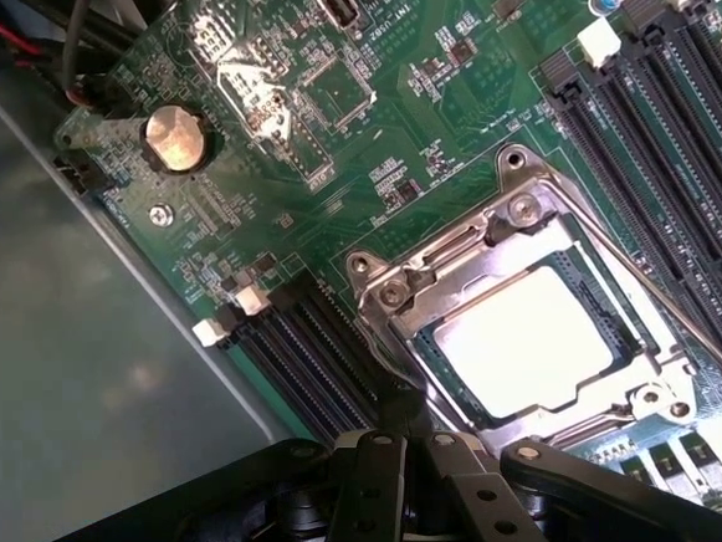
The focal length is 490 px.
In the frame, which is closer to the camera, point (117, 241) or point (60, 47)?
point (60, 47)

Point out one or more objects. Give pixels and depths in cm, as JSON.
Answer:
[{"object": "cpu cover", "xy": [512, 252], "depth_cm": 13.9}, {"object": "green motherboard", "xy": [385, 124], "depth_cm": 14.1}, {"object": "round coin battery", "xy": [174, 137], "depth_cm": 14.9}]

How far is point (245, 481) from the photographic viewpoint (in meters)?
0.091

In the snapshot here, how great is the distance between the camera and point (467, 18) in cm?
12.8

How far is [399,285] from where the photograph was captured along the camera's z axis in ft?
0.491

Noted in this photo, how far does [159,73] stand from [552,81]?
0.114 meters

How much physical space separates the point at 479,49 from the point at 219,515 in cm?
12.5

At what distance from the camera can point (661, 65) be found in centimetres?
11.9

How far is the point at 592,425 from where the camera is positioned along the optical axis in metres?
0.155

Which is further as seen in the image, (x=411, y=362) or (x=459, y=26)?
(x=411, y=362)

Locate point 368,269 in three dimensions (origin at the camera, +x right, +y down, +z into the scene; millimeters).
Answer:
(2, -1, 156)

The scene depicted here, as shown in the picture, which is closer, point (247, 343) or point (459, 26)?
point (459, 26)

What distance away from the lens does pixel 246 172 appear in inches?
6.07

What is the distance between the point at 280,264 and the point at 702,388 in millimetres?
137

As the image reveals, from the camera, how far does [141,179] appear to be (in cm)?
16.2

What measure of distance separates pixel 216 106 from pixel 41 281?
2.82 inches

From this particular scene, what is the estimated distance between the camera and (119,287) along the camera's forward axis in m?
0.159

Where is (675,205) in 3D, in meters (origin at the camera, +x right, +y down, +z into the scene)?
(0.084, -0.017, 0.129)
